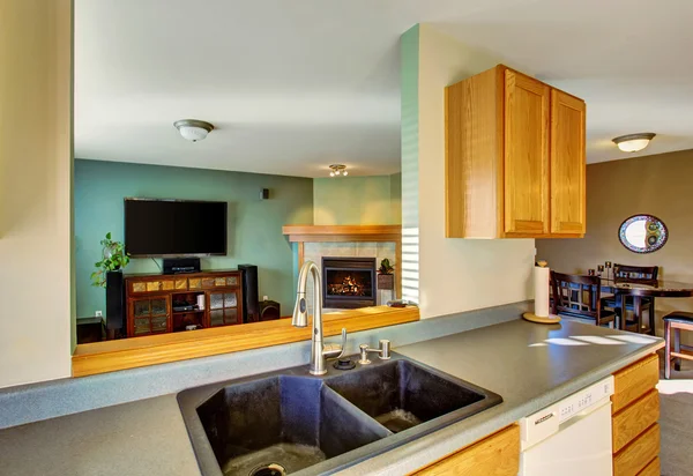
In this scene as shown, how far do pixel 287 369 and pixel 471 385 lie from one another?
64 centimetres

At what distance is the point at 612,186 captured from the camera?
5090 mm

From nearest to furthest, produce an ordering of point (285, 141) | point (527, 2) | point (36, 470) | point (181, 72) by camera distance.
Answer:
1. point (36, 470)
2. point (527, 2)
3. point (181, 72)
4. point (285, 141)

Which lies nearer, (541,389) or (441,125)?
(541,389)

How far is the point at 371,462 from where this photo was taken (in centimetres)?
80

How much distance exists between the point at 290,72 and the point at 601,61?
185cm

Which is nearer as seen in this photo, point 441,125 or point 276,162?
point 441,125

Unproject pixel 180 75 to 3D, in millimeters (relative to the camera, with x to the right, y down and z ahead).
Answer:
(-1050, -1028, 2281)

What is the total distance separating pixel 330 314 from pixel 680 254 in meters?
5.06

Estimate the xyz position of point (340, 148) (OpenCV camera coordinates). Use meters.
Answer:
(-0.07, -1.05, 4.24)

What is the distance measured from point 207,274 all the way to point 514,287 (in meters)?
4.10

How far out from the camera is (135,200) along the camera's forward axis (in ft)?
15.9

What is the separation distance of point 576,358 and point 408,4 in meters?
1.64

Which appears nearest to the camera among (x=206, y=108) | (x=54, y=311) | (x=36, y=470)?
(x=36, y=470)

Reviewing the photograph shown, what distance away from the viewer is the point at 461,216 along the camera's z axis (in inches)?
67.9

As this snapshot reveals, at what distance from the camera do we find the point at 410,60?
1762 millimetres

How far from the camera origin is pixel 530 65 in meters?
2.16

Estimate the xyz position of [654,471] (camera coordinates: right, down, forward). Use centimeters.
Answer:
(145, 110, 169)

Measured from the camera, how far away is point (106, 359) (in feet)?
3.48

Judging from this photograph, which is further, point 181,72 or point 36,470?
point 181,72

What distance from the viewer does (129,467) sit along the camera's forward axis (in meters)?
0.79

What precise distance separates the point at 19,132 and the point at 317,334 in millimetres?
1030

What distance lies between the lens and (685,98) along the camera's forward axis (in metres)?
2.71
